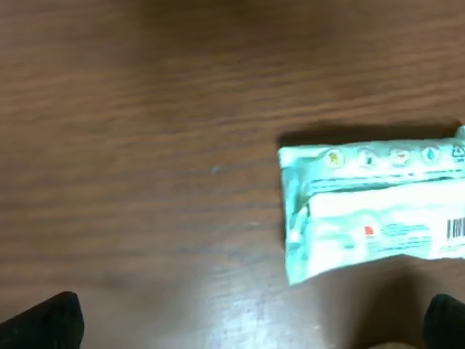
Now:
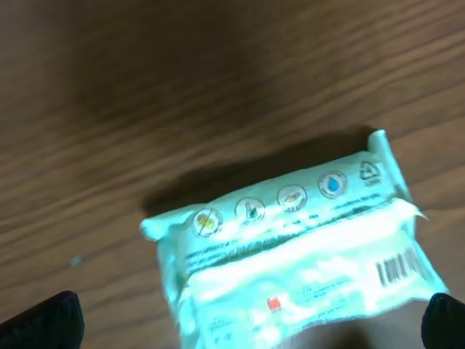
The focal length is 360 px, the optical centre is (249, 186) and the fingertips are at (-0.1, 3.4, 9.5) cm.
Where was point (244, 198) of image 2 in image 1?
[364, 148]
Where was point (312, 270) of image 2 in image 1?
[401, 213]
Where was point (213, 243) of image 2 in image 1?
[336, 176]
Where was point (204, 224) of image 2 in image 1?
[332, 160]
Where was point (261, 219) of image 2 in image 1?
[374, 166]
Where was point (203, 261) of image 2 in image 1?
[325, 187]
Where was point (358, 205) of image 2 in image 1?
[444, 175]
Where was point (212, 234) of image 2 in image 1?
[336, 169]
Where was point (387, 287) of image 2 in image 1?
[450, 240]
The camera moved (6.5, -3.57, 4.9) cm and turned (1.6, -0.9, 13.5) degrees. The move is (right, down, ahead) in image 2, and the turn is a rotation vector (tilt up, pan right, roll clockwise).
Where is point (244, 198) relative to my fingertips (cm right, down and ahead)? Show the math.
Match in image 1: (364, 148)
Lens distortion: small
Corrected for the turn = (364, 148) rotated by (-1.6, 0.9, -13.5) degrees = (359, 131)
Parallax in x = 359 - 244 = 115 px
Pixels from centre = 359 - 249 = 110 px
Depth = (focal length · move right - pixels from centre · move ahead) / parallax = (360 · 6.5 - 110 · 4.9) / 115 = (2340 - 539) / 115 = 1801 / 115 = 15.7 cm
Right of the camera = (x - centre x) · depth / focal length = (244 - 249) · 15.7 / 360 = -0.2 cm
Down from the camera = (y - centre y) · depth / focal length = (198 - 186) · 15.7 / 360 = 0.5 cm
Offset = (right, down, depth) - fingertips = (-0.2, 0.5, 15.7) - (-0.1, 3.4, 9.5) = (-0.1, -2.9, 6.2) cm
Is that point where the fingertips would close? no
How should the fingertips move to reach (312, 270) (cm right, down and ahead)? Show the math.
Match in image 1: (401, 213)
Lens distortion: small
Corrected for the turn = (401, 213) rotated by (-1.6, 0.9, -13.5) degrees = (411, 186)
Parallax in x = 411 - 312 = 99 px
Pixels from centre = 411 - 249 = 162 px
Depth = (focal length · move right - pixels from centre · move ahead) / parallax = (360 · 6.5 - 162 · 4.9) / 99 = (2340 - 793.8) / 99 = 1546.2 / 99 = 15.6 cm
Right of the camera = (x - centre x) · depth / focal length = (312 - 249) · 15.6 / 360 = 2.7 cm
Down from the camera = (y - centre y) · depth / focal length = (270 - 186) · 15.6 / 360 = 3.6 cm
Offset = (right, down, depth) - fingertips = (2.7, 3.6, 15.6) - (-0.1, 3.4, 9.5) = (2.8, 0.2, 6.1) cm
Is that point where the fingertips would close? no
